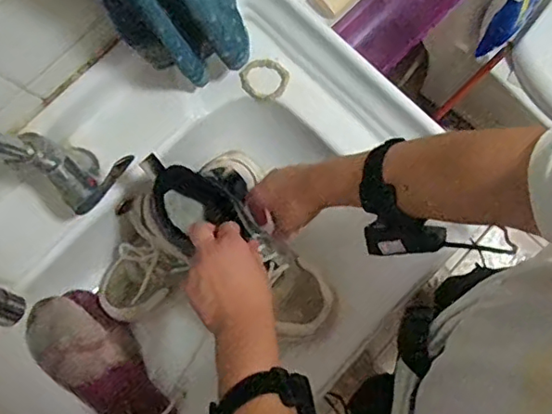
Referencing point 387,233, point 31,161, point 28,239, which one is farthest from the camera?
point 28,239

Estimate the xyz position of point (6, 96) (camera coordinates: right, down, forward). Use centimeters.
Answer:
(-28.4, -12.3, 63.0)

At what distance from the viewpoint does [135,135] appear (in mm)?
754

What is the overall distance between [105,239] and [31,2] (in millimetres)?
350

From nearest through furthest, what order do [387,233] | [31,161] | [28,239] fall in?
[387,233] → [31,161] → [28,239]

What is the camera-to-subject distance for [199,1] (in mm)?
530

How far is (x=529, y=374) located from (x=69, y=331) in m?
0.611

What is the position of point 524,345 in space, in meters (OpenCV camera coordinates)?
(0.170, 0.093, 0.365)

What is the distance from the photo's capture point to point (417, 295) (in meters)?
0.725

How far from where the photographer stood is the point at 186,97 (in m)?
0.734

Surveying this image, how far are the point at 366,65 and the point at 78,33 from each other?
1.085 ft

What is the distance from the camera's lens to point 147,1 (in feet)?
1.655

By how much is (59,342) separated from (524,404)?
0.613 metres

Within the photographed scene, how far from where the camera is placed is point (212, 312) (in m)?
0.542

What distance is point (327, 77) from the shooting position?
711 millimetres

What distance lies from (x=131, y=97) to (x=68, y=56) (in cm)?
10.6

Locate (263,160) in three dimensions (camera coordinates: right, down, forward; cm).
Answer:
(-1.4, -6.9, 78.9)

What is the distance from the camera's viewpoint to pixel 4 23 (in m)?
0.573

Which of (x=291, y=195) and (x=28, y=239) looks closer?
(x=291, y=195)

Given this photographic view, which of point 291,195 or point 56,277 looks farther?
point 56,277

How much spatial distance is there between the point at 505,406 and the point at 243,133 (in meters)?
0.518

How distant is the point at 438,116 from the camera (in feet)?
4.494
